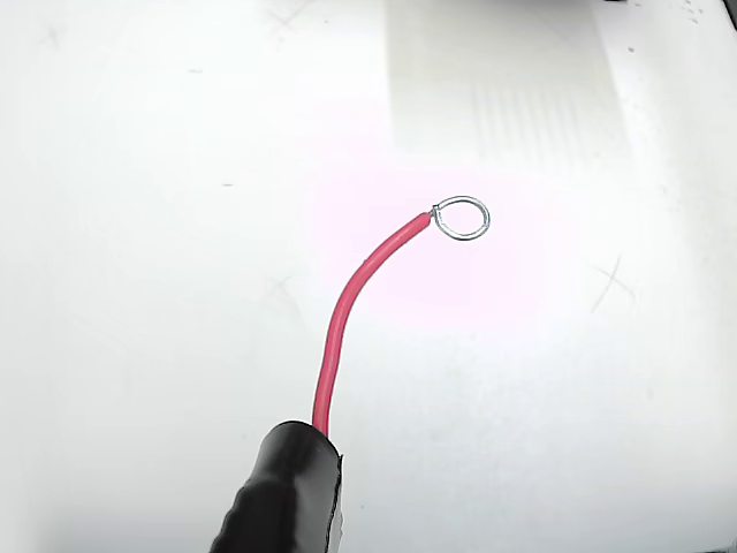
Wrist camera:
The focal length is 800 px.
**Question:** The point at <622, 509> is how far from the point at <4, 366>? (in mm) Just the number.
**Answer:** 203

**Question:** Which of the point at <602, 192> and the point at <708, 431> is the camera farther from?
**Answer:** point at <602, 192>

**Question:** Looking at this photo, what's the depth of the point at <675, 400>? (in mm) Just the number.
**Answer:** 230

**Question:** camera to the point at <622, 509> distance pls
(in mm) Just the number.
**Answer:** 213

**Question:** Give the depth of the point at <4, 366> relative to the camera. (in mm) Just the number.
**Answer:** 236

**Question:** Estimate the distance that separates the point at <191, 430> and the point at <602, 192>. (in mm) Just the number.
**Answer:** 157

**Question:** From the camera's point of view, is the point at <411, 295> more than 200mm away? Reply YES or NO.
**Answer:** YES.

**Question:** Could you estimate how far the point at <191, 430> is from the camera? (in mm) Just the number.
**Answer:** 228

